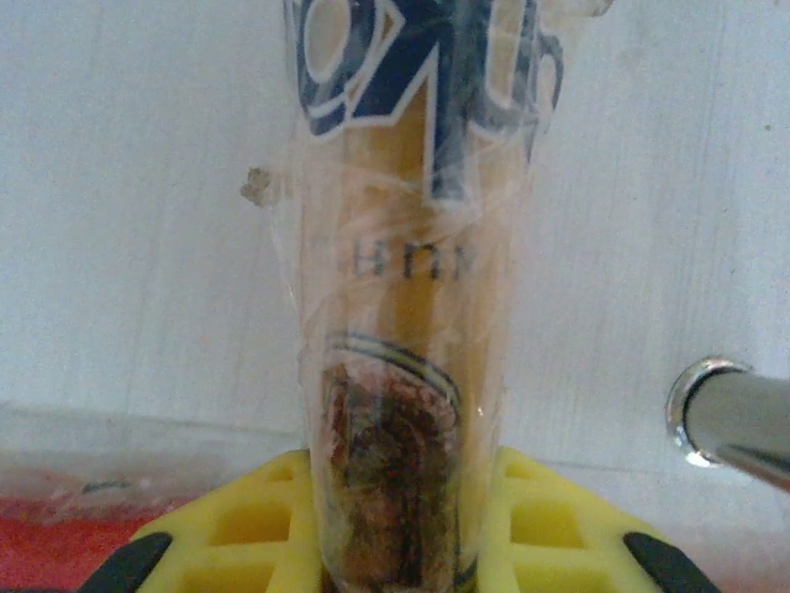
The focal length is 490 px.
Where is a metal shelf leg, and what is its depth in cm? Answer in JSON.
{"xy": [730, 414], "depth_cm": 12.2}
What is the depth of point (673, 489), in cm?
20.6
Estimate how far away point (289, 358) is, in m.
0.187
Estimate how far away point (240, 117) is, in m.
0.127
